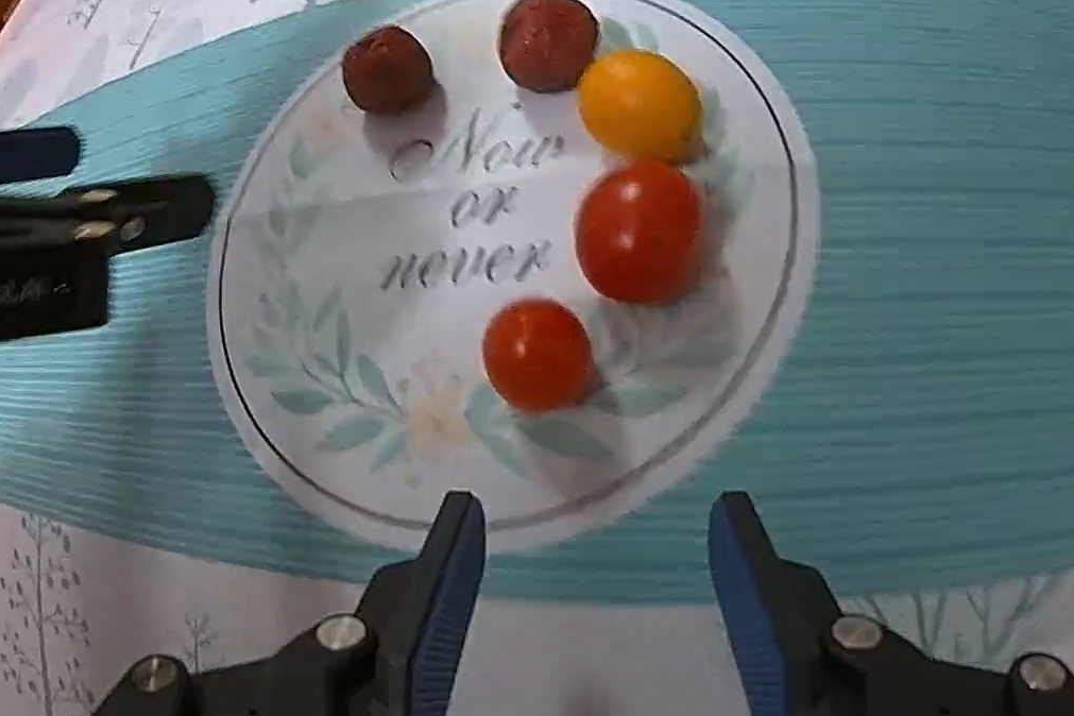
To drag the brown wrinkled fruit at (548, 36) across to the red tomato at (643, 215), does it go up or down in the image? down
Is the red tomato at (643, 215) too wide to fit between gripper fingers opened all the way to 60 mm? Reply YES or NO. NO
